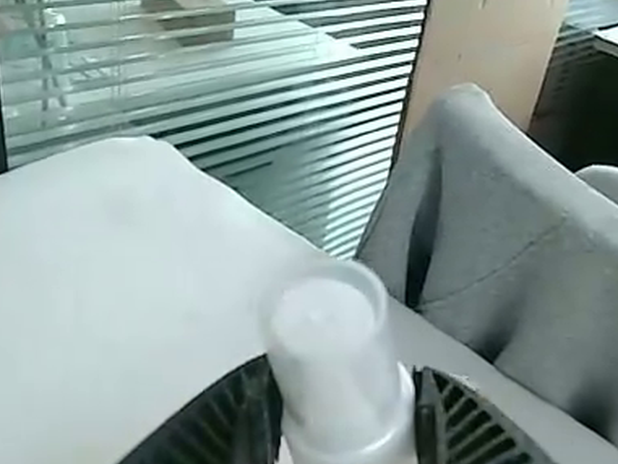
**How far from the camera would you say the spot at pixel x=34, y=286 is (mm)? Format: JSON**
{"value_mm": 613}

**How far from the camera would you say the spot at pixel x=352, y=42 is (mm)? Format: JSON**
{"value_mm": 1219}

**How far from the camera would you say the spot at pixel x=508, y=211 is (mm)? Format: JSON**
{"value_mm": 583}

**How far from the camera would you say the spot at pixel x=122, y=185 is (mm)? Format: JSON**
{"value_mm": 760}

